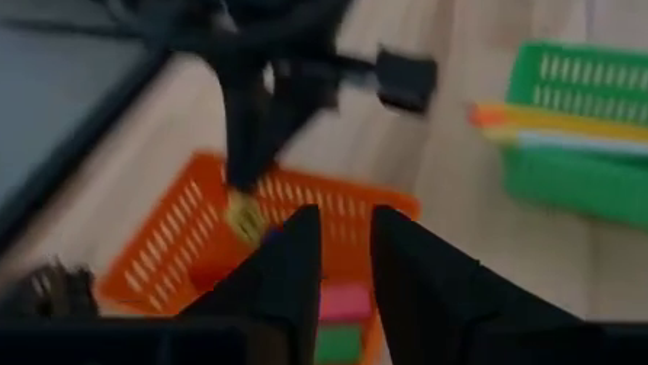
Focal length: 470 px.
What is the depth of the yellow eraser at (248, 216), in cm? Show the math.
Actual size ≈ 2.4 cm
Edge pixels: (228, 226), (260, 211)
Size in pixels = √((260 − 228)² + (226 − 211)²) = 35 px
Distance = focal length × actual size ÷ size in pixels = 470 × 2.4 ÷ 35 = 32.2 cm
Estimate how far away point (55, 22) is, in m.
2.49
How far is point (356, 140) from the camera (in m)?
0.37
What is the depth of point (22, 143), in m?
1.83
